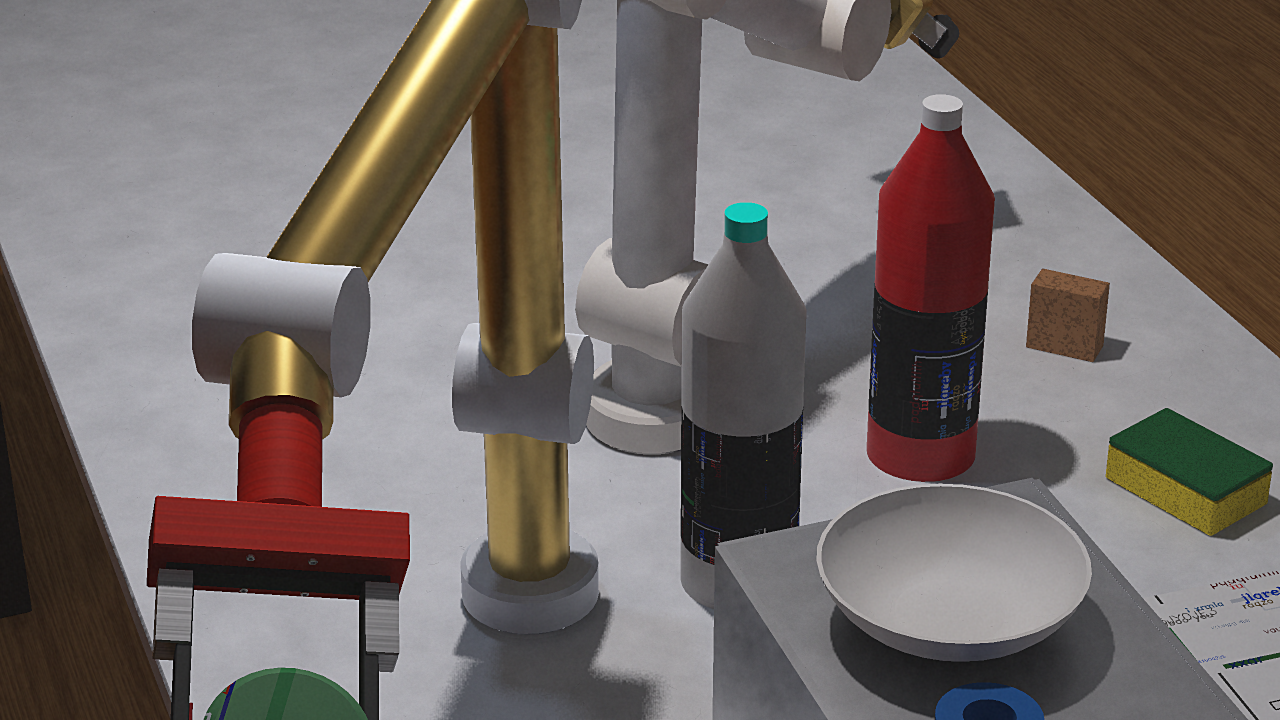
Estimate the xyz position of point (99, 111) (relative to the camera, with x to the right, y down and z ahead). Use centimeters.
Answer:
(-54.8, -25.2, 266.9)

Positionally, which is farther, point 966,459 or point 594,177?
point 594,177

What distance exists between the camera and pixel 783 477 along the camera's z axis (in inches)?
74.54

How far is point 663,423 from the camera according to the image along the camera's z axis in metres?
2.106

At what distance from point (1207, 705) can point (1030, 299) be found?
69.4 centimetres

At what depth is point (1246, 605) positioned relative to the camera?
1.948 m

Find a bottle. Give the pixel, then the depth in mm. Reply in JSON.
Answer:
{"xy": [739, 399], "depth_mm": 1846}

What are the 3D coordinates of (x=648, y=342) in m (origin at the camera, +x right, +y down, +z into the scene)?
(0.007, -0.014, 2.076)

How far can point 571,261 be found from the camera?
2.399 meters

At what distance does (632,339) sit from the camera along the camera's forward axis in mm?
2085

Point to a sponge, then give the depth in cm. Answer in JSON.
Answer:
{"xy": [1189, 471], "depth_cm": 203.1}

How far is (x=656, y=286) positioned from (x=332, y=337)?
0.585 m

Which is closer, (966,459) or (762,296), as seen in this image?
(762,296)

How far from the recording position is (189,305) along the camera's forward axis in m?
2.333

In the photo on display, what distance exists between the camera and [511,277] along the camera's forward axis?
1.784 m

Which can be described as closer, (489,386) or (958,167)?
(489,386)

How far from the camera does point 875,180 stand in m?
2.534

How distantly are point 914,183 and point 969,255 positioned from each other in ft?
0.232

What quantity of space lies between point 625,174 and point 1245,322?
5.650 feet
